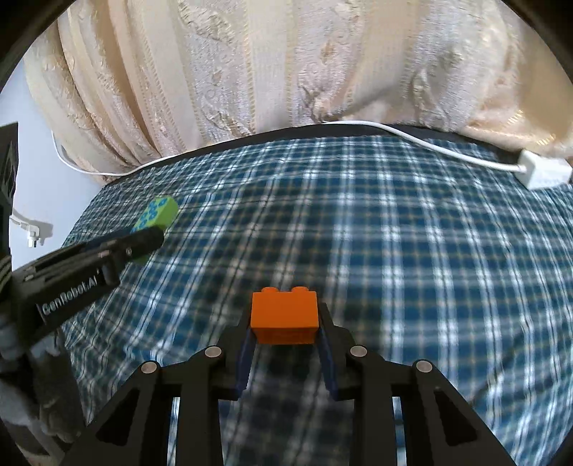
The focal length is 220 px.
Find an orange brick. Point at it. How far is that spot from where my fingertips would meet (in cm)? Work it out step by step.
Where the fingertips would meet: pixel (289, 313), depth ≈ 12.9 cm
Orange brick: pixel (283, 317), depth ≈ 9.4 cm
Ahead = object depth - fingertip depth = 9.4 - 12.9 = -3.5 cm
Right of the fingertips ≈ -0.3 cm
Down from the fingertips ≈ -0.8 cm
Straight-line distance = √(ahead² + right² + down²) = √((-3.5)² + (-0.3)² + (-0.8)²) = 3.6 cm
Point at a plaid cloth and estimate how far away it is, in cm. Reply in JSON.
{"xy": [430, 254], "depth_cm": 13.7}
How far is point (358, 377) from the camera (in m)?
0.064
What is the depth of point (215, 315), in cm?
14.6
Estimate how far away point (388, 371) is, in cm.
6.1
